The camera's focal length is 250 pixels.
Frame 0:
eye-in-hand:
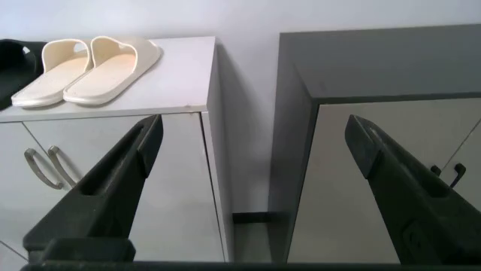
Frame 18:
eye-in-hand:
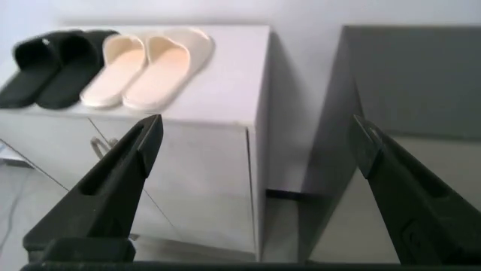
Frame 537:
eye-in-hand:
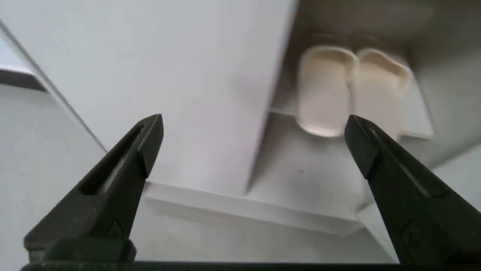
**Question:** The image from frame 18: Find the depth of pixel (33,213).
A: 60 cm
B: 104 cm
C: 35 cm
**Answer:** B

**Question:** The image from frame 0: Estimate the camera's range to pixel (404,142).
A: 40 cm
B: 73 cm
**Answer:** A

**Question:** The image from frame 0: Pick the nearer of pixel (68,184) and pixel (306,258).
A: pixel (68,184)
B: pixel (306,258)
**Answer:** A

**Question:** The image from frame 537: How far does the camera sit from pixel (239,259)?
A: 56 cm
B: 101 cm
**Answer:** A

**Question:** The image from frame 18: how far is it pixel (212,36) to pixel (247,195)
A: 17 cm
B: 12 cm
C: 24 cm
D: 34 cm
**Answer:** D

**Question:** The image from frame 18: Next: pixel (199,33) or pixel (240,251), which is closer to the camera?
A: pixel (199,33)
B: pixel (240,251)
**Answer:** A

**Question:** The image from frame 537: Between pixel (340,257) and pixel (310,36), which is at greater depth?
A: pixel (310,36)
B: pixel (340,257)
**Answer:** B

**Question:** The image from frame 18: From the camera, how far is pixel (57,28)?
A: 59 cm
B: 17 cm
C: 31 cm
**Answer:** A

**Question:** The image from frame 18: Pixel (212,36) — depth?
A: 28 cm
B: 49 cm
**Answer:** B

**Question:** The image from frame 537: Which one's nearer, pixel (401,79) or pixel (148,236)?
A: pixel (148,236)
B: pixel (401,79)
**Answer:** B

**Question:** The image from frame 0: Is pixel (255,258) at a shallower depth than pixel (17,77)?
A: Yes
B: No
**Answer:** B

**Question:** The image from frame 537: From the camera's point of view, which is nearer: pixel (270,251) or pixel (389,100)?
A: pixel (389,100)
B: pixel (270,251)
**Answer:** A

